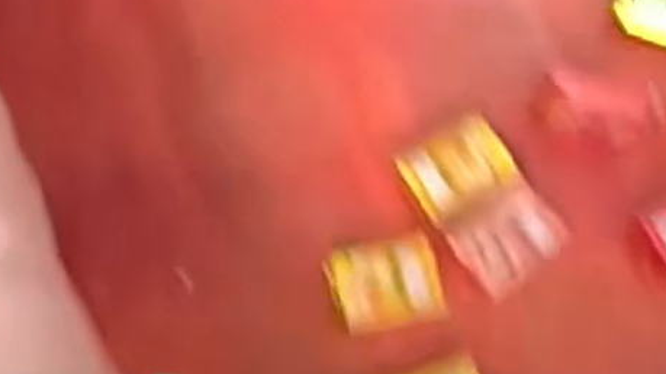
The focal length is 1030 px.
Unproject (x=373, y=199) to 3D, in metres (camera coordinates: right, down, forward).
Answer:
(0.010, 0.003, 0.264)

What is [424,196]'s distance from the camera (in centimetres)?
26.0

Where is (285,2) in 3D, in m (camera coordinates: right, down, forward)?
(-0.013, -0.050, 0.277)

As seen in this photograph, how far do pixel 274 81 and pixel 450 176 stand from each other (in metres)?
0.051

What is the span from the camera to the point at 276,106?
0.880 ft

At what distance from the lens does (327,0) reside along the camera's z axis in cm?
27.8

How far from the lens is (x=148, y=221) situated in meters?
0.259

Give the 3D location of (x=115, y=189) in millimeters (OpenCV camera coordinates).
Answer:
(-56, 1, 260)

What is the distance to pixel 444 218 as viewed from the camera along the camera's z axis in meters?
0.260

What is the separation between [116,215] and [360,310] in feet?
0.216

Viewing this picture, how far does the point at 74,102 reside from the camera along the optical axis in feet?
0.862

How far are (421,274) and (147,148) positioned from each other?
76 millimetres

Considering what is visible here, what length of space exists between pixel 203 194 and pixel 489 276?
0.074 metres

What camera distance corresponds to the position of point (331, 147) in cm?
26.7

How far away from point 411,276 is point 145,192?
0.070 metres

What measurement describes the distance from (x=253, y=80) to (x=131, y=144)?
0.118ft

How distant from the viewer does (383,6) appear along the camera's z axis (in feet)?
0.917

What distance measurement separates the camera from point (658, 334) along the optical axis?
0.850 feet
